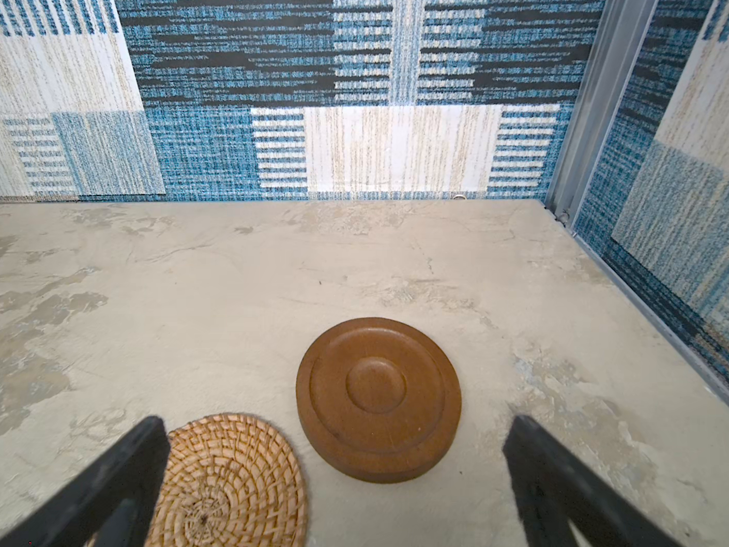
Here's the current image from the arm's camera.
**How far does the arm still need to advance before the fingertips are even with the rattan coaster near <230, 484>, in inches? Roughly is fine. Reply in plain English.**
The forward offset of the rattan coaster near <230, 484> from the gripper's fingertips along the gripper's pointing direction is 2 inches.

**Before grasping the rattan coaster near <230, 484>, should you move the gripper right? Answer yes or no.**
no

